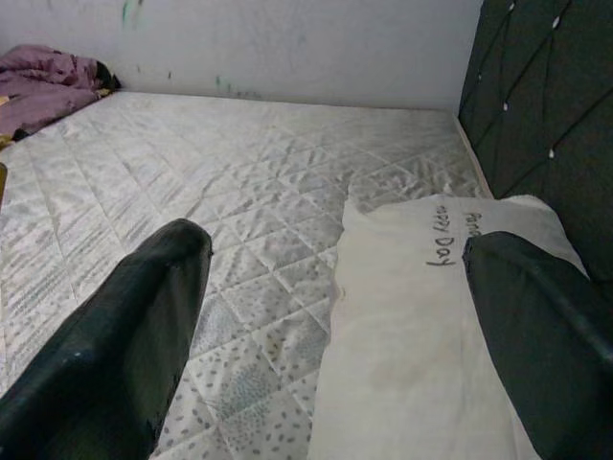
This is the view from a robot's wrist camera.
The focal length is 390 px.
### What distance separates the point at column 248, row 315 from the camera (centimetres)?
59.3 cm.

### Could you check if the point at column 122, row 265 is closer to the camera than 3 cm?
Nope.

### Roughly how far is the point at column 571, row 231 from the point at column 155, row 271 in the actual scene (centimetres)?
61.6 cm.

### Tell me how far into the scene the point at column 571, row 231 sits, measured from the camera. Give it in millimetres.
544 mm.

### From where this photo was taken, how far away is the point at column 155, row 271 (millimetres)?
71 mm.

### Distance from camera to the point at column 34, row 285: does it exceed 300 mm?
Yep.

